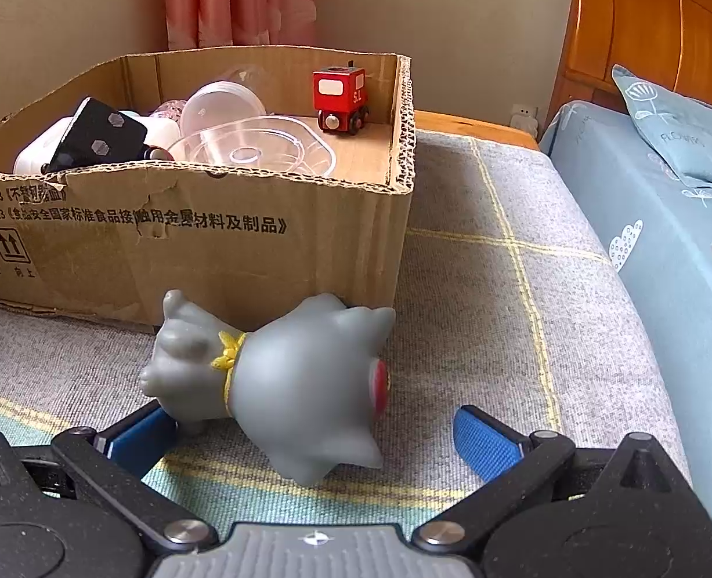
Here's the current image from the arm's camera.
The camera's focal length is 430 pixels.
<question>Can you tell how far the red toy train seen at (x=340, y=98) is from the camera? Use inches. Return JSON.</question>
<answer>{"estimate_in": 11.2}</answer>
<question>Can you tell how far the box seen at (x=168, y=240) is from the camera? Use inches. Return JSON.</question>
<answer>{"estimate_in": 5.4}</answer>
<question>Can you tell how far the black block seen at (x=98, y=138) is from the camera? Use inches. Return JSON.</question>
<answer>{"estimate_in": 5.0}</answer>
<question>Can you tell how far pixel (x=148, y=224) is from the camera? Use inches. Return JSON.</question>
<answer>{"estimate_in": 5.2}</answer>
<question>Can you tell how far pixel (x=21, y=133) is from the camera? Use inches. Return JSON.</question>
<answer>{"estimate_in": 8.4}</answer>
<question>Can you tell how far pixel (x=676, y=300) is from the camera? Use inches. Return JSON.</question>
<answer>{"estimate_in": 21.0}</answer>
